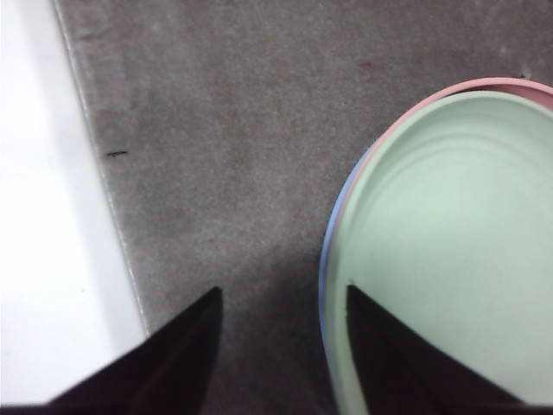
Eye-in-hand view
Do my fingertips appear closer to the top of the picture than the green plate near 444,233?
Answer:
no
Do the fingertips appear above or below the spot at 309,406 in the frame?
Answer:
above
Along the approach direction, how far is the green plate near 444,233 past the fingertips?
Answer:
approximately 8.1cm
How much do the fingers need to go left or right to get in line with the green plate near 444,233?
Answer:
8.3cm to the right
